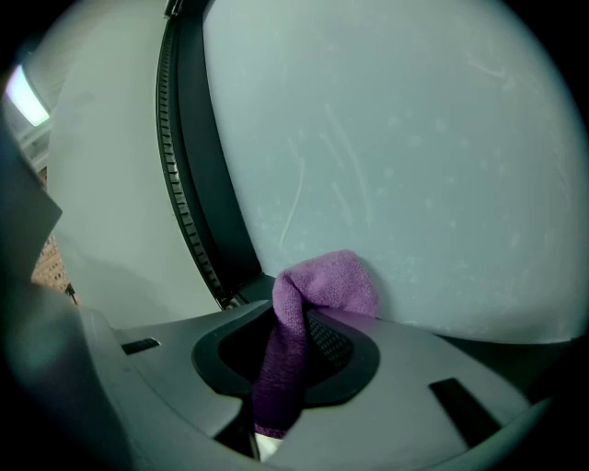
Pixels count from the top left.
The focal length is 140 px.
range to the point at (376, 204): 7.1 centimeters
the purple cloth at (317, 287) vs the point at (411, 139) nearer: The point at (411, 139)
the point at (356, 165) vs the point at (187, 199) nearer camera: The point at (356, 165)
depth of the point at (317, 166): 8.8 centimeters
camera-to-point at (346, 115) distance: 6.1 centimeters
